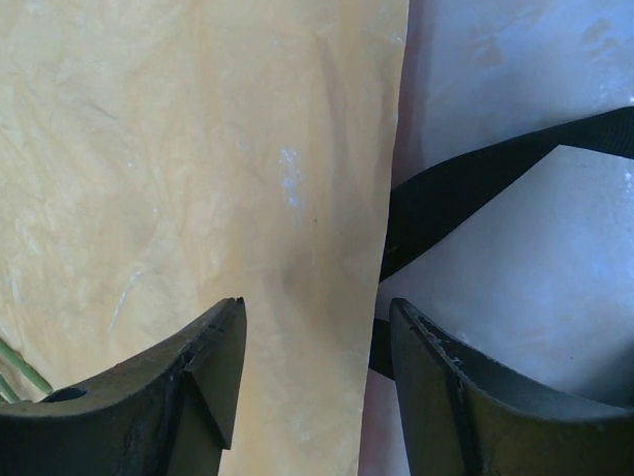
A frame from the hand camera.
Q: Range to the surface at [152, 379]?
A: Somewhere near 0.081 m.
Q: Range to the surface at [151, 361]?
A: Somewhere near 0.091 m.
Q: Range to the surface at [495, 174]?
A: Somewhere near 0.137 m.
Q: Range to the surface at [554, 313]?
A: Somewhere near 0.140 m.
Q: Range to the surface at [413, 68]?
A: Somewhere near 0.139 m.
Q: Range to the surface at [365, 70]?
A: Somewhere near 0.145 m.
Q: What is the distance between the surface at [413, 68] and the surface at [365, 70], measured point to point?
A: They're about 0.015 m apart.
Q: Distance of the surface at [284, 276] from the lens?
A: Approximately 0.178 m.
